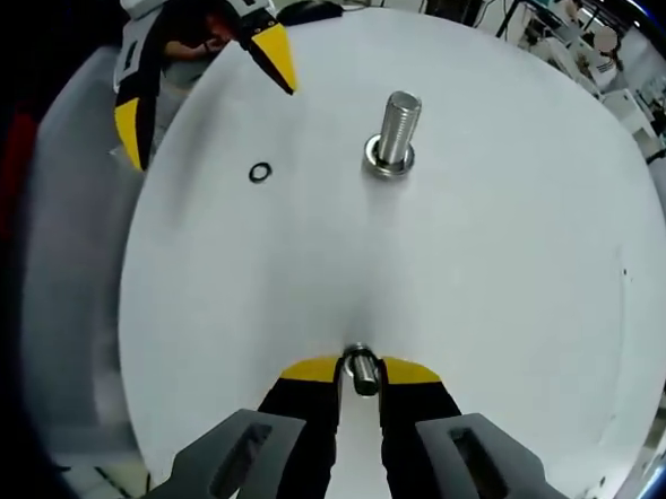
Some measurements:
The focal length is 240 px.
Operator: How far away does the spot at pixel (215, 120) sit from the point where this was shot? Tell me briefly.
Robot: Close to 0.194 m.
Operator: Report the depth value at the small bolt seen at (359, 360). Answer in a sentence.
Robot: The camera is 0.125 m from the small bolt seen at (359, 360).
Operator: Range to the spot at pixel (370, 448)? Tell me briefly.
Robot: 0.120 m.
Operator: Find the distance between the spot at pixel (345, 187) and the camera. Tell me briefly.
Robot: Approximately 0.166 m.
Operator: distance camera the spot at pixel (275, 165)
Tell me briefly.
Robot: Approximately 0.174 m.
